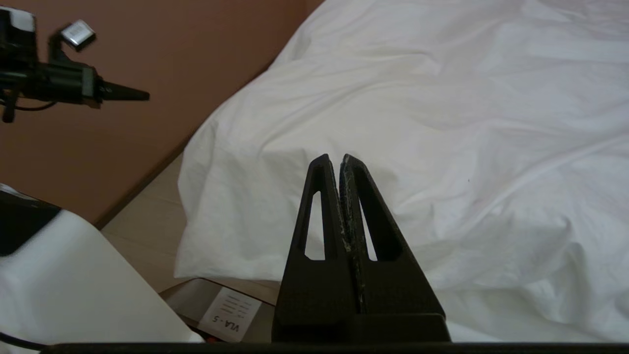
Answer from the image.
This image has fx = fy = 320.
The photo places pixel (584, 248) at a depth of 12.6in.
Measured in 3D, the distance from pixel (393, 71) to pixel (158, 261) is 38.8in.
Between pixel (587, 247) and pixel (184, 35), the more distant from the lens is pixel (184, 35).
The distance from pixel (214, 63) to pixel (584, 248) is 58.8in.
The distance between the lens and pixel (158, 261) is 42.2in.
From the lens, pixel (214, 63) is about 57.6in away.
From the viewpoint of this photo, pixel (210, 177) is 19.4in away.
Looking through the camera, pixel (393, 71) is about 19.3in away.
